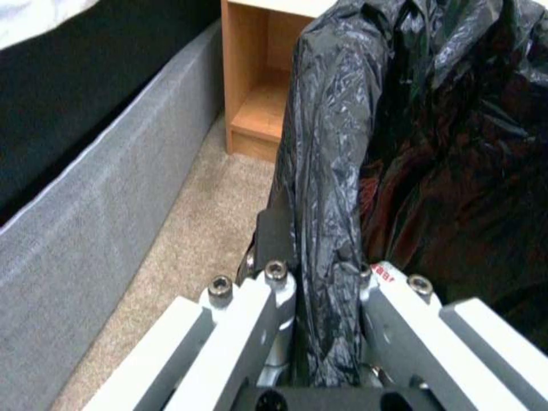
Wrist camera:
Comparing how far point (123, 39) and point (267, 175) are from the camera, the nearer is point (123, 39).
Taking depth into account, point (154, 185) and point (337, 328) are 18.8 inches apart.
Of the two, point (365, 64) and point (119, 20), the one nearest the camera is point (365, 64).
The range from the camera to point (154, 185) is 19.7 inches.
